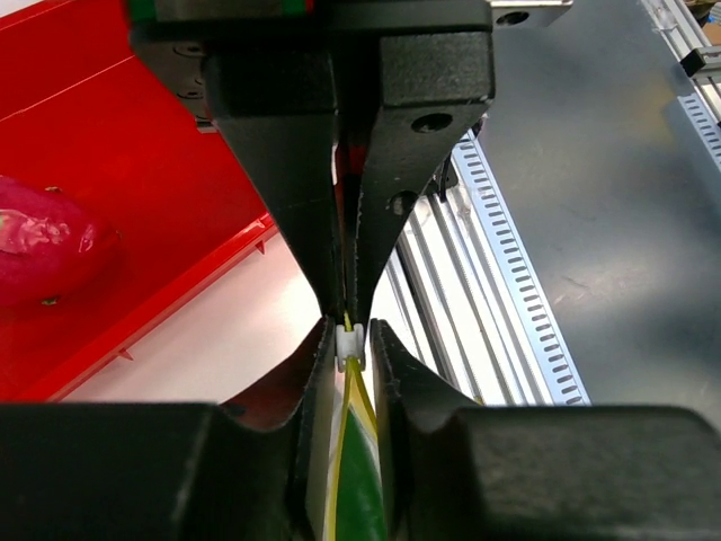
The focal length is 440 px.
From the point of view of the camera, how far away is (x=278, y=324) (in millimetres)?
406

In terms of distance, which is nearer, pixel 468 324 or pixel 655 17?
pixel 468 324

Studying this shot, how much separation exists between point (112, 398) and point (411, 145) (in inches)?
14.49

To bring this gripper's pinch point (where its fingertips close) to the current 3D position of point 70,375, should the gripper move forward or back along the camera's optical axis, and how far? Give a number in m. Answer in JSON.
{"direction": "forward", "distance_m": 0.142}

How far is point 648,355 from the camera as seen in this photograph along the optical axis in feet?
1.54

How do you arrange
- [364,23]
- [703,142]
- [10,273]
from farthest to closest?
[703,142]
[10,273]
[364,23]

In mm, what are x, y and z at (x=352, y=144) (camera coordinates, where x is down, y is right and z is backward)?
(-30, -2, -103)

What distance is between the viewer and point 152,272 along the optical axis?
39.7cm

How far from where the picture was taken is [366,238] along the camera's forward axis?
4.85 inches

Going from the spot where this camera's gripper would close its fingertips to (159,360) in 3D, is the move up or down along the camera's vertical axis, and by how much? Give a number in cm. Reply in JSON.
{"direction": "down", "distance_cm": 5.4}

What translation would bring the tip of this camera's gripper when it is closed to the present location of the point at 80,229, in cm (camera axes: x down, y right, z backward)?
(-5.3, -21.0, -17.7)

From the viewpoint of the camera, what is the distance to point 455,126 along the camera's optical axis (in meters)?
0.09

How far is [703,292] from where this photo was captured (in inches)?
20.09

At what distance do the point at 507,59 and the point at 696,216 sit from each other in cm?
31.4

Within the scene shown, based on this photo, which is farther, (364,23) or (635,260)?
(635,260)

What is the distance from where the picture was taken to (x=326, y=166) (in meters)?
0.09

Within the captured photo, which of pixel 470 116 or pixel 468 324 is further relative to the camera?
pixel 468 324

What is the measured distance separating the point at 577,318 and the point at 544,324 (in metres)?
0.04

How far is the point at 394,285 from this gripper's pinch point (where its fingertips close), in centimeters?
29.6

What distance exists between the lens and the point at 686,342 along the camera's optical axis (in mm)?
483

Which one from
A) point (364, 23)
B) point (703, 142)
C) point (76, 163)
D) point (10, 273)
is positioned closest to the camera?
point (364, 23)

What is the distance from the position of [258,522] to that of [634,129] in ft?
2.23

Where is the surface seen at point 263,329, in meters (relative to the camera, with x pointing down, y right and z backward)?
(0.050, -0.091, -0.401)

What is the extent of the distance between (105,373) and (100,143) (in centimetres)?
22.4

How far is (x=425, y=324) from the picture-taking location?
436 mm

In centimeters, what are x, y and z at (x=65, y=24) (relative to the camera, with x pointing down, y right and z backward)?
(-22.7, -26.9, -39.4)

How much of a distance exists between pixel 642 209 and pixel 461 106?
1.844ft
